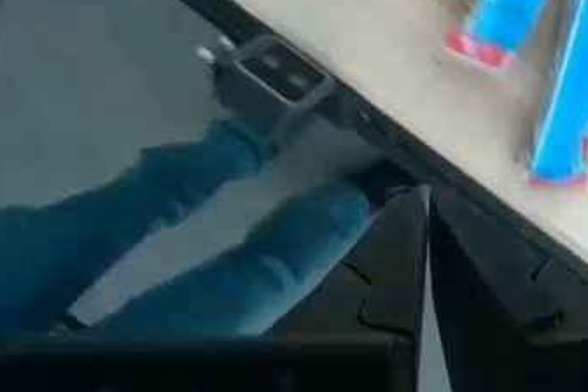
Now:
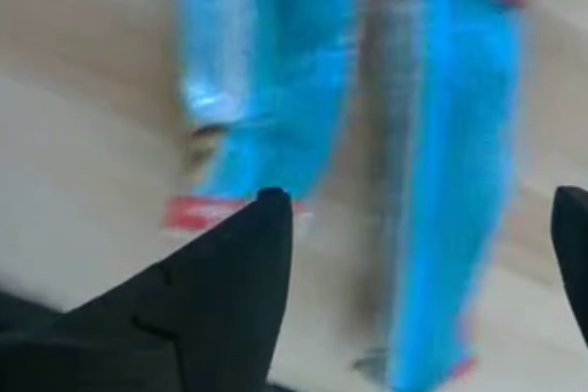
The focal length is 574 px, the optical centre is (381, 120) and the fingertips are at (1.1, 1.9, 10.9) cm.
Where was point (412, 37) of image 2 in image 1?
out of view
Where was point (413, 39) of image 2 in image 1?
out of view
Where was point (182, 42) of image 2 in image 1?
out of view
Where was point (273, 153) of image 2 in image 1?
[503, 18]
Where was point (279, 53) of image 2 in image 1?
out of view
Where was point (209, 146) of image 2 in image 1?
[474, 9]
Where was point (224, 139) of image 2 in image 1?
[482, 7]
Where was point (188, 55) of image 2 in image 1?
out of view
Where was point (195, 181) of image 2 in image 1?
[462, 28]
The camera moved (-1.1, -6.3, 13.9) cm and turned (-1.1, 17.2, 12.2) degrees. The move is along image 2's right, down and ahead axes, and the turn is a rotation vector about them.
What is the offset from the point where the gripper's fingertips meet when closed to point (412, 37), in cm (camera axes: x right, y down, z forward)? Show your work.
In image 1: out of view, so can't triangulate
Depth by eye ≈ 12.0 cm
Right of the camera = (x - centre x) * depth / focal length = (412 - 381) * 12.0 / 574 = 0.6 cm
Down from the camera = (y - centre y) * depth / focal length = (37 - 120) * 12.0 / 574 = -1.7 cm
Offset = (right, down, depth) - fingertips = (0.6, -1.7, 12.0) - (1.1, 1.9, 10.9) = (-0.5, -3.6, 1.1) cm
Is that point where the fingertips would close? no
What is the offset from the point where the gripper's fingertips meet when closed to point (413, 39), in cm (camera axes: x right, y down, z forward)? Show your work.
In image 1: out of view, so can't triangulate
Depth by eye ≈ 11.9 cm
Right of the camera = (x - centre x) * depth / focal length = (413 - 381) * 11.9 / 574 = 0.7 cm
Down from the camera = (y - centre y) * depth / focal length = (39 - 120) * 11.9 / 574 = -1.7 cm
Offset = (right, down, depth) - fingertips = (0.7, -1.7, 11.9) - (1.1, 1.9, 10.9) = (-0.4, -3.6, 1.0) cm
Is that point where the fingertips would close? no
